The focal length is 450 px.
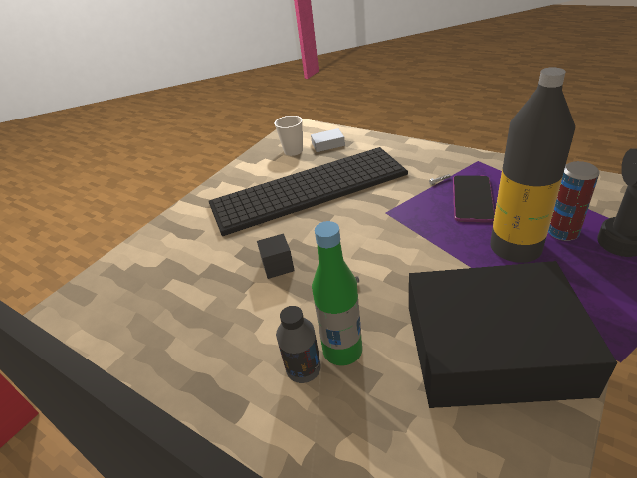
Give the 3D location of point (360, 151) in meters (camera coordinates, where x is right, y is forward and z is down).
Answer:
(0.106, 1.128, -0.218)

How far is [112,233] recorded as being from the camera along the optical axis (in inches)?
89.87

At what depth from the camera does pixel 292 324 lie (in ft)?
1.890

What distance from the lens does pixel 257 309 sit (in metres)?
0.761

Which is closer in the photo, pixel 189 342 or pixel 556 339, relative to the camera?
pixel 556 339

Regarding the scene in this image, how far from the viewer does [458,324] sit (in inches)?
23.38

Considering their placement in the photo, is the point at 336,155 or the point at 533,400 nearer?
the point at 533,400

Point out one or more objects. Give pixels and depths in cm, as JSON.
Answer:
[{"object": "phone", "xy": [473, 199], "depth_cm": 91.0}, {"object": "box", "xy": [327, 140], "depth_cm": 113.9}, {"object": "bottle", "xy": [532, 170], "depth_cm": 66.1}, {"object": "cube", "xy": [276, 256], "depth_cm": 78.9}]

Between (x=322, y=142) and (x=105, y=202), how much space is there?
6.019 ft

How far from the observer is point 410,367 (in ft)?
2.101

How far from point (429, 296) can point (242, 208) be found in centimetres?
48.1

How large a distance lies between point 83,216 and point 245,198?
71.67 inches

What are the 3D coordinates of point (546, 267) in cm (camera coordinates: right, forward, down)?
(33.0, 65.3, 4.1)

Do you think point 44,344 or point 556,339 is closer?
point 44,344

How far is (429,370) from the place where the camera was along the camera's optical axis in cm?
55.6

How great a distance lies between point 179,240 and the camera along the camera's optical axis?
0.933 meters

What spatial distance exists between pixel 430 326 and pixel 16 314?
47.1cm

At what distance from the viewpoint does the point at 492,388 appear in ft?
1.839
